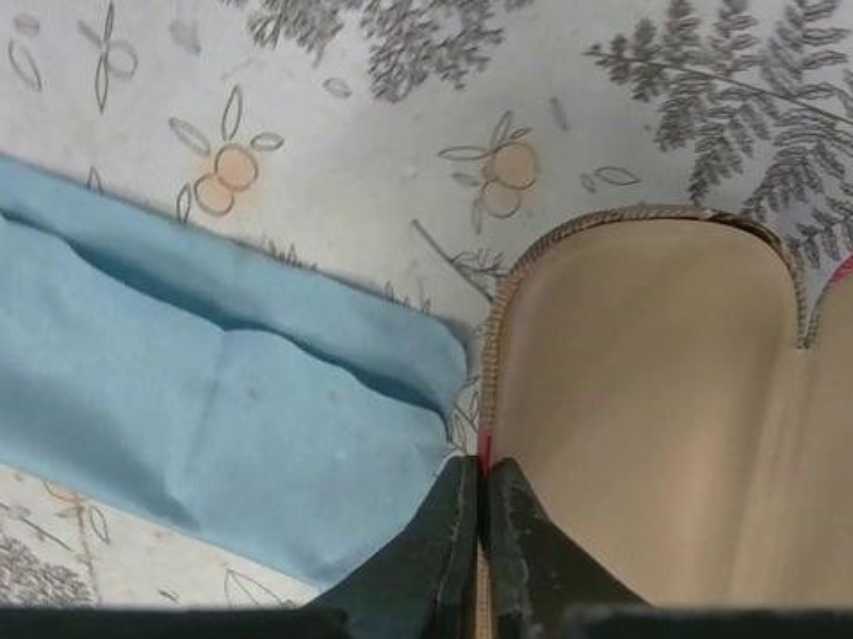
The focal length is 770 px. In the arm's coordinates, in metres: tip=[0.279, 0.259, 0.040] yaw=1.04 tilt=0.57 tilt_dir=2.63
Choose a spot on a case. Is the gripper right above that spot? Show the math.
Case: at (154, 383)
Spot straight below the gripper: (487, 405)
Error right in the image ≈ -0.079 m
Error up in the image ≈ 0.007 m
Image right, in the arm's axes = (cos(yaw), sin(yaw)) = (cos(1.04), sin(1.04)) = (0.506, 0.862)
Image up, in the arm's axes = (-sin(yaw), cos(yaw)) = (-0.862, 0.506)
Move = error right × image right + error up × image up = -0.079 × (0.506, 0.862) + 0.007 × (-0.862, 0.506) = (-0.046, -0.065) m
Target = tip + move = (0.279, 0.259) + (-0.046, -0.065) = (0.233, 0.194) m
Distance to move = √((-0.046)² + (-0.065)²) = 0.080 m
Lined up (within 0.02 m)? 0.080 ≥ 0.02, so no
